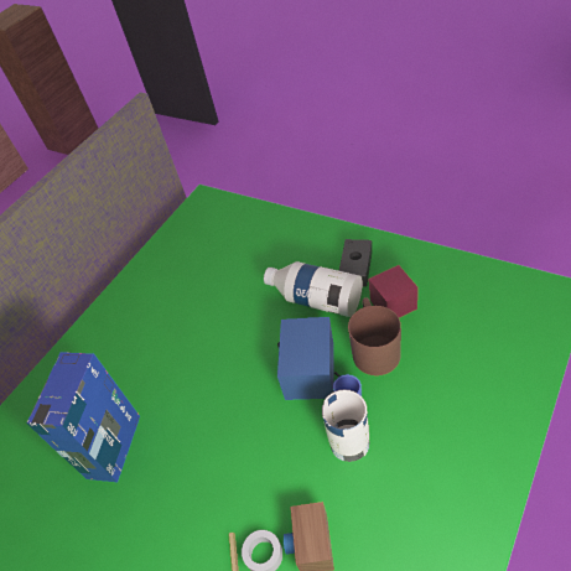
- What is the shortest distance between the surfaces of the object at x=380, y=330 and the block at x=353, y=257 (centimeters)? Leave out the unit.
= 6.9
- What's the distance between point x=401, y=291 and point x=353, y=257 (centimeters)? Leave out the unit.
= 14.7
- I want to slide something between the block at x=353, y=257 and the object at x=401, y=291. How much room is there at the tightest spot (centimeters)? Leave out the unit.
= 3.0
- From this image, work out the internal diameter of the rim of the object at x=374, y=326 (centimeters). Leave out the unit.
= 7.4
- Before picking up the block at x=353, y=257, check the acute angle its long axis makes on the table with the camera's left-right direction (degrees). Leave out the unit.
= 78
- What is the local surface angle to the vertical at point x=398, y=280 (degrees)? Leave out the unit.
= 90
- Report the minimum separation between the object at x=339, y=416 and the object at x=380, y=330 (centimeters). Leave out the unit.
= 8.6
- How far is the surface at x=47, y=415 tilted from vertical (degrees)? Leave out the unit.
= 90
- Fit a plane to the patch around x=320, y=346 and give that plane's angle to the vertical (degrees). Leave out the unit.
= 90
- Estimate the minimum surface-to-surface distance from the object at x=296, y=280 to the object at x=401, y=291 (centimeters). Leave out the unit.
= 1.6
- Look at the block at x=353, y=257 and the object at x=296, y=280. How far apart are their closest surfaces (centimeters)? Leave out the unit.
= 0.8
